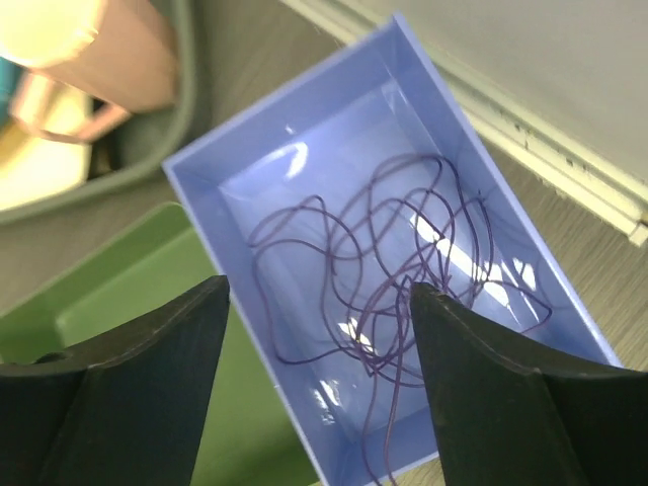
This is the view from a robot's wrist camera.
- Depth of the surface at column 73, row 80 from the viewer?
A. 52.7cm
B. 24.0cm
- B.
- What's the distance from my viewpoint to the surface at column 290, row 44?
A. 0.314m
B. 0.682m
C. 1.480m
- A.
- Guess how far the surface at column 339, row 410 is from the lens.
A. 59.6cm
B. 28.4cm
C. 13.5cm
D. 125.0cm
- B.
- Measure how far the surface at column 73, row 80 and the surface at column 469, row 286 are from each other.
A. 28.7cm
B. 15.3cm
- A.
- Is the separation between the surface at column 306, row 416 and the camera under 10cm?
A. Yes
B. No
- B.
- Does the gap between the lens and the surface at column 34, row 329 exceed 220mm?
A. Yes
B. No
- A.
